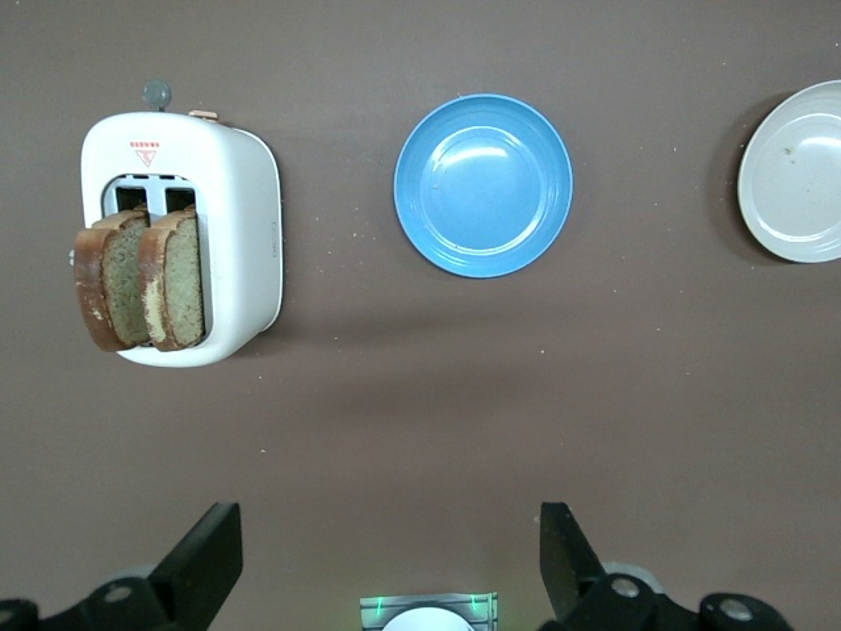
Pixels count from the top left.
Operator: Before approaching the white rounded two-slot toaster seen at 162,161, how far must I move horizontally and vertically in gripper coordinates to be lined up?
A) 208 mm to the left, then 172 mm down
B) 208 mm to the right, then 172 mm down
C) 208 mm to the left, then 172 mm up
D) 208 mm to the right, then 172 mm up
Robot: C) 208 mm to the left, then 172 mm up
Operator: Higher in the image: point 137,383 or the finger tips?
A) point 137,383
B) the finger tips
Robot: A) point 137,383
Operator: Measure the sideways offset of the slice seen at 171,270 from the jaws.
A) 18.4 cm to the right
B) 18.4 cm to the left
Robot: B) 18.4 cm to the left
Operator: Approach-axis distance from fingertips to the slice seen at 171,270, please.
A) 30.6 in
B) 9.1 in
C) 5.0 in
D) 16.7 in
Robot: B) 9.1 in
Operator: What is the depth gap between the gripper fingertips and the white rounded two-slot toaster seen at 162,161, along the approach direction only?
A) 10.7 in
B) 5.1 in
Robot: A) 10.7 in
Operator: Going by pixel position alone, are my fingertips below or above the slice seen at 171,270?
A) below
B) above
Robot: A) below
